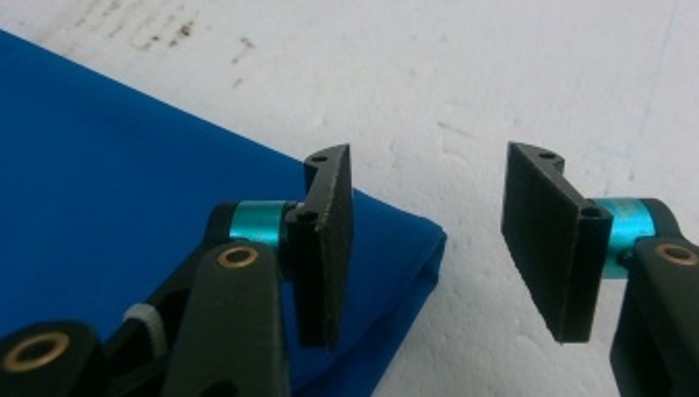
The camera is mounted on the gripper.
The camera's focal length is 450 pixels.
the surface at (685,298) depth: 5.7 cm
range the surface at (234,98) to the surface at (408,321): 11.0 cm
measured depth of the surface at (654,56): 15.9 cm
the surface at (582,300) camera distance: 7.9 cm
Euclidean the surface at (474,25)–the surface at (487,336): 12.3 cm
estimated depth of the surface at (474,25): 17.9 cm
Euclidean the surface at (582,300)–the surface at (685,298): 2.3 cm
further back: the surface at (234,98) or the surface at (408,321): the surface at (234,98)
